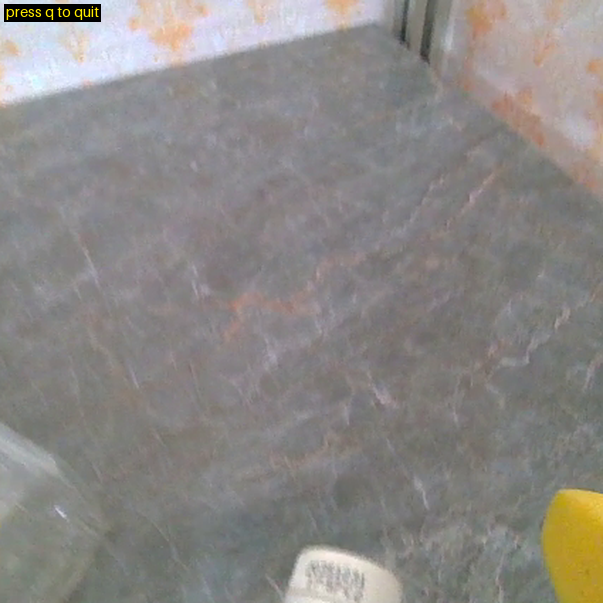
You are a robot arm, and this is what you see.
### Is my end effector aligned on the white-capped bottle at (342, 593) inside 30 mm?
no

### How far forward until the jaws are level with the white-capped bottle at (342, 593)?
25 mm

